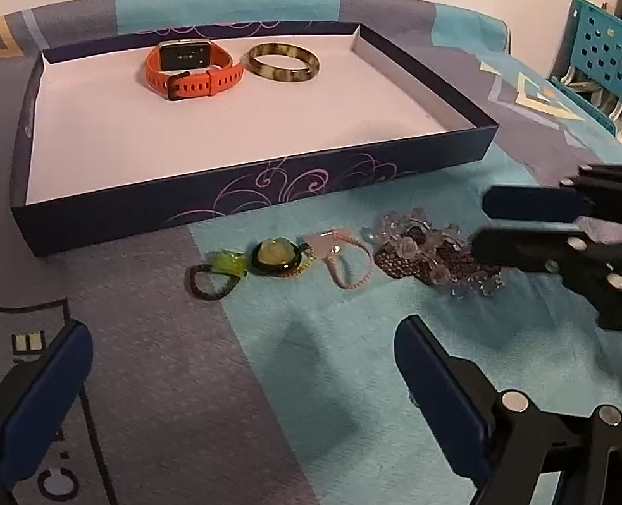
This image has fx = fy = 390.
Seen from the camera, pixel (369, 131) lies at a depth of 262mm.
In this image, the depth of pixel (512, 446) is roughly 63mm.
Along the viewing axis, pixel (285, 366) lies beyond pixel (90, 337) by 47mm.
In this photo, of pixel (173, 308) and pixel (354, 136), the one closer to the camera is pixel (173, 308).
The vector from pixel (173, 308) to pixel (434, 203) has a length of 159mm.
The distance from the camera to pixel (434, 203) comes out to 226mm.
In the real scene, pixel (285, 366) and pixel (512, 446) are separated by 98mm, point to point.
